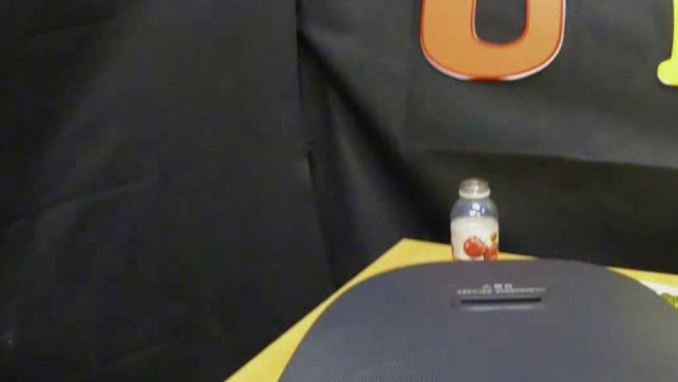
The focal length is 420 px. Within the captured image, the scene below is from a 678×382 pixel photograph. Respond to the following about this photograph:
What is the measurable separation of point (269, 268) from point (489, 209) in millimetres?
557

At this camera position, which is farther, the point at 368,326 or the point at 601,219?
the point at 601,219

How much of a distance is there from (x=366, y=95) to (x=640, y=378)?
31.06 inches

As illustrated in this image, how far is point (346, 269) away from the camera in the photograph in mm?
1009

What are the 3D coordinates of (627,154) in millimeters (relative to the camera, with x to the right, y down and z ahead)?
(508, -89, 605)

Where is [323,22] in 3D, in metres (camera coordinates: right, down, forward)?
(-0.066, -0.410, 0.838)

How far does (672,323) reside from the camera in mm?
158

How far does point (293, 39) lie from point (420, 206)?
507 mm

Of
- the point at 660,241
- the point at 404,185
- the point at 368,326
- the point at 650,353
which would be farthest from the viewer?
the point at 404,185

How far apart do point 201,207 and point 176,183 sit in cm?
7.8

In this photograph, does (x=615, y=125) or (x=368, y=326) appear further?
(x=615, y=125)

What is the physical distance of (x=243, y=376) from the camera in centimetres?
48.9

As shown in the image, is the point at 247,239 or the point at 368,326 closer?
the point at 368,326

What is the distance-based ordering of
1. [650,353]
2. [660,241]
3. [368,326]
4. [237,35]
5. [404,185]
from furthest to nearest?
1. [404,185]
2. [237,35]
3. [660,241]
4. [368,326]
5. [650,353]

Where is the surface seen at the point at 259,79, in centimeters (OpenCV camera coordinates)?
(-18.3, -25.9, 82.7)

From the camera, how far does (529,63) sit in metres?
0.67

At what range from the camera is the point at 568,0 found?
1.983ft

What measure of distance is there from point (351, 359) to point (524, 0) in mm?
754

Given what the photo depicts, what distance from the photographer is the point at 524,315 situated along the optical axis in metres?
0.20

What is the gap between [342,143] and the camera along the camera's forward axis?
3.031 ft

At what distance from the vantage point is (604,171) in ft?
2.08

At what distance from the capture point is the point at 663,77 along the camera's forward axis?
1.778ft

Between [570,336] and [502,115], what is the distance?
629mm
